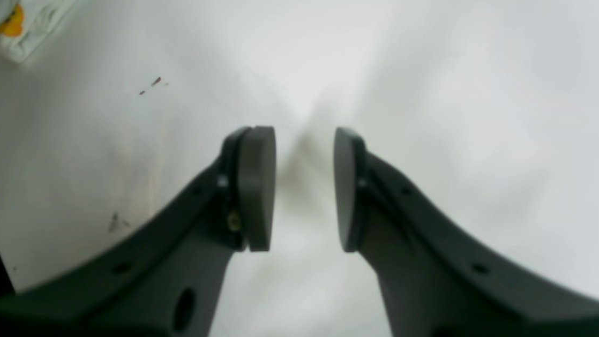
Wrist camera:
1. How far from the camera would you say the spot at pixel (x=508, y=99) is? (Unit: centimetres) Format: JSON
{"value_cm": 19.1}
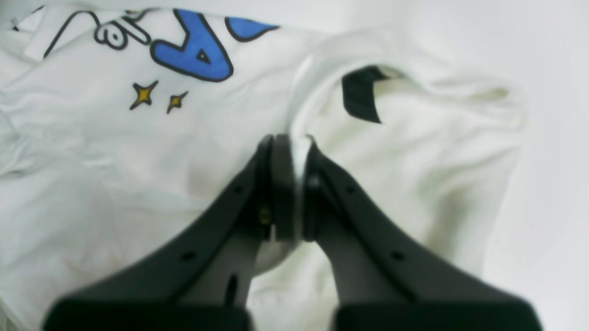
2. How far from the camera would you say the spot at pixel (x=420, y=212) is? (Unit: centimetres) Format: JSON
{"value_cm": 14.7}
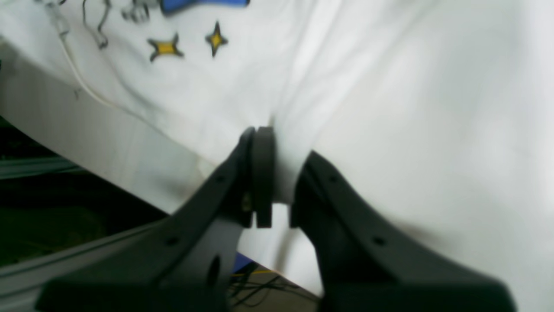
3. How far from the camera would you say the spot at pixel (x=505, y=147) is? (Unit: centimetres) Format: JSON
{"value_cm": 11.0}
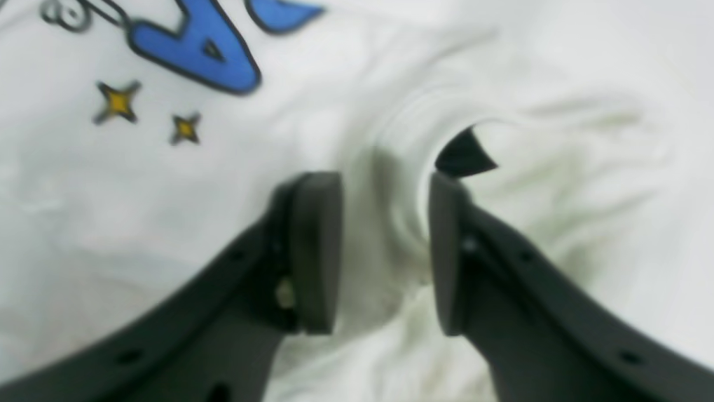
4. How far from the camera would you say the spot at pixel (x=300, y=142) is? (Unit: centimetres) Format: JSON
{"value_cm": 17.2}
